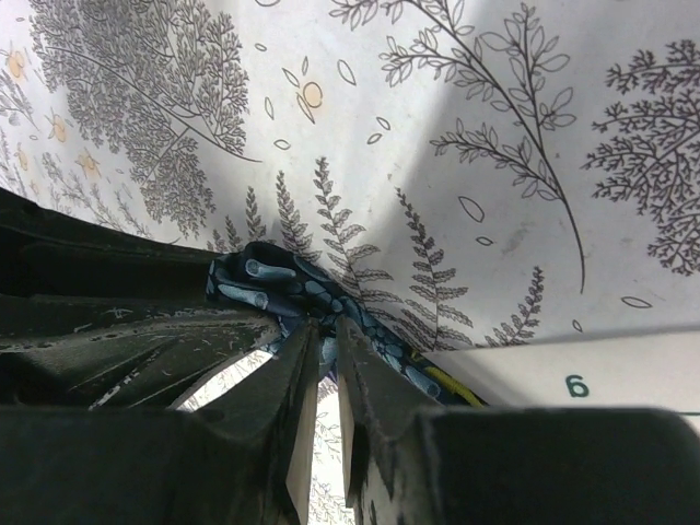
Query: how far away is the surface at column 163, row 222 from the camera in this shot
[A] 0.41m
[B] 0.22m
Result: B
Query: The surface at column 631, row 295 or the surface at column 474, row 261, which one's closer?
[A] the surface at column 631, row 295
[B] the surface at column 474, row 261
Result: A
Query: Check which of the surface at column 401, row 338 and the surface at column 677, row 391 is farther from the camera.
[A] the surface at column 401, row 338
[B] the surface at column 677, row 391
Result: A
